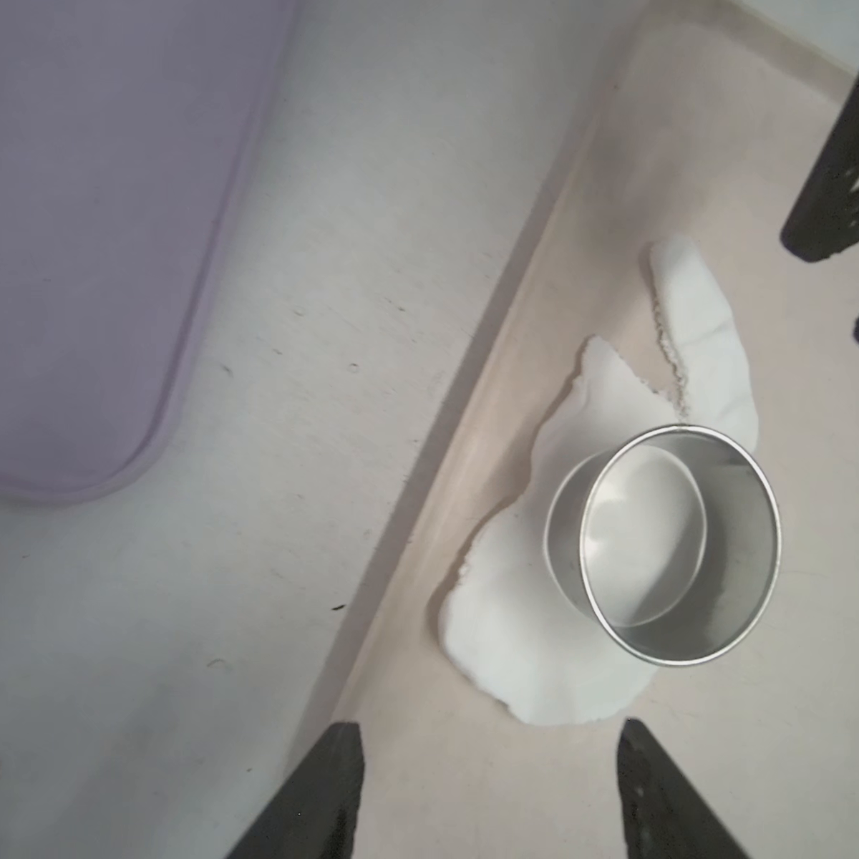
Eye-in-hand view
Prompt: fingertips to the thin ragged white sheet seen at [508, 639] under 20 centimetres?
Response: Yes

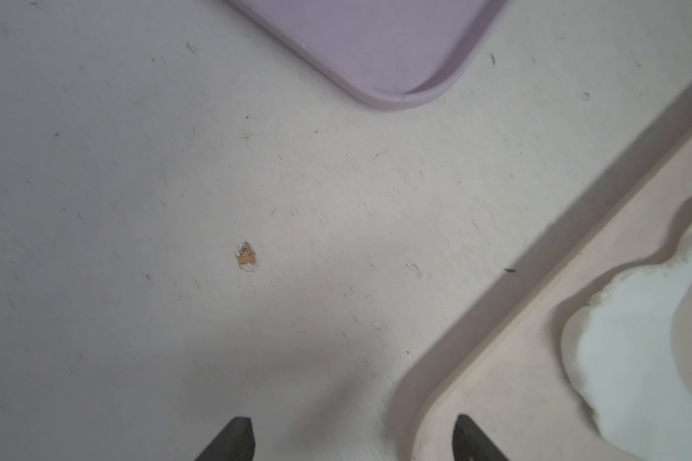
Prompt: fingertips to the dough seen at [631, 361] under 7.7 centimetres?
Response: No

